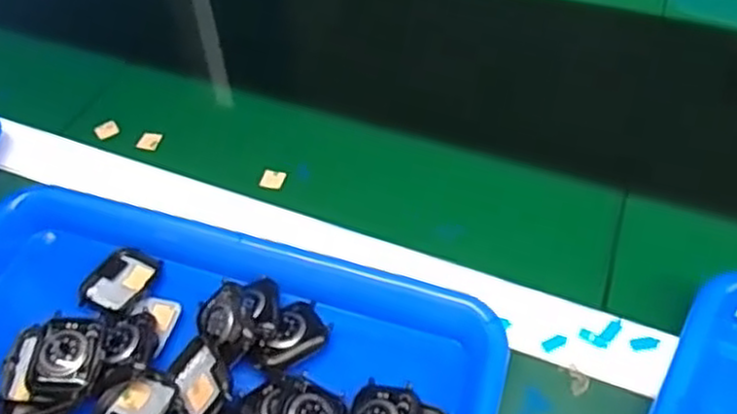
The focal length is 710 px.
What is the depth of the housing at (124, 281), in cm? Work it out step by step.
Endpoints: (93, 308), (146, 255)
Real span: about 4.7 cm
Apparent span = sqrt((146 - 93)^2 + (308 - 255)^2) = 75 px
Distance from the camera = focal length * real span / apparent span = 710 * 4.7 / 75 = 44.5 cm
